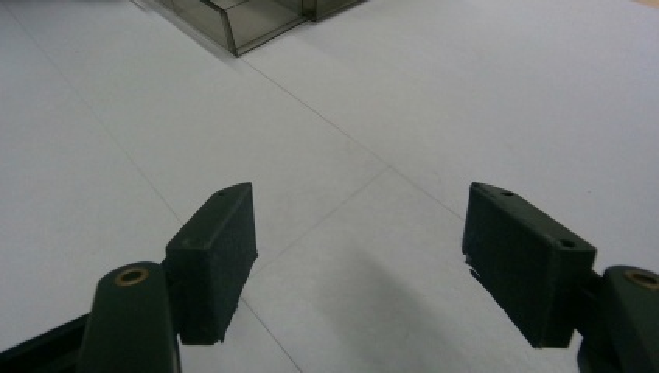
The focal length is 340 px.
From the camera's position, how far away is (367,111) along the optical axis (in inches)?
7.68

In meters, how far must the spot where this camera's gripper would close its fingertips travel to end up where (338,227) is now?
0.04

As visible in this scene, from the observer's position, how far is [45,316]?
0.12 meters

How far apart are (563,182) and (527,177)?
0.02m

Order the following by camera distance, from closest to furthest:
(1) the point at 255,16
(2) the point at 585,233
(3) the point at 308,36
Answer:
(2) the point at 585,233, (1) the point at 255,16, (3) the point at 308,36

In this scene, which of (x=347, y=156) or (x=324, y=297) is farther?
(x=347, y=156)

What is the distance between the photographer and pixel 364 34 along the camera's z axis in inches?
9.59

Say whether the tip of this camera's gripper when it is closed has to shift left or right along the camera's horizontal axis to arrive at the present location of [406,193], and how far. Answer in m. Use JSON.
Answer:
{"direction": "right", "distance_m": 0.028}

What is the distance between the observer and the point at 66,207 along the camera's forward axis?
151 mm

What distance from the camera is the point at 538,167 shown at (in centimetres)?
17.4

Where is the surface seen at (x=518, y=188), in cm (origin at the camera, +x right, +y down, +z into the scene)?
(9.3, 0.1, 16.5)

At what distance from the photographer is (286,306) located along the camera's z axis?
128mm

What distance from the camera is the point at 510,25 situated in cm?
25.7

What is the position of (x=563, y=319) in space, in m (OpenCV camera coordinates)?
(0.048, 0.027, 0.069)

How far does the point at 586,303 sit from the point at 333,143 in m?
0.13

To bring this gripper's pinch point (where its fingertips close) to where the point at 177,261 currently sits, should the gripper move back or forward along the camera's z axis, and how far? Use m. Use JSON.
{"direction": "back", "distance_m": 0.046}

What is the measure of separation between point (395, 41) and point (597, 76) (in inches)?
5.32

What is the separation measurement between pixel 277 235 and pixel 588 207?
0.15 meters

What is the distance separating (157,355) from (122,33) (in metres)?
0.26

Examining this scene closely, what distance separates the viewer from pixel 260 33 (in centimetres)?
22.9

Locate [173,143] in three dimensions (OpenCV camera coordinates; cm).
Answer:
(-8.1, -2.2, 17.6)

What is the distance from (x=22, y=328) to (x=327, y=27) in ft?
0.78

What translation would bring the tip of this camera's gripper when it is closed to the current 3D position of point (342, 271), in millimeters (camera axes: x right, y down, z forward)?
(-3, 28, 25)

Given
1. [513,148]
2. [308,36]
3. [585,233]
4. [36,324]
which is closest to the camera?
[36,324]

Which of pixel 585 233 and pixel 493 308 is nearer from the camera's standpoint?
pixel 493 308

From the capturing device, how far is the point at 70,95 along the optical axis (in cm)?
19.6

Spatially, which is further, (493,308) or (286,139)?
(286,139)
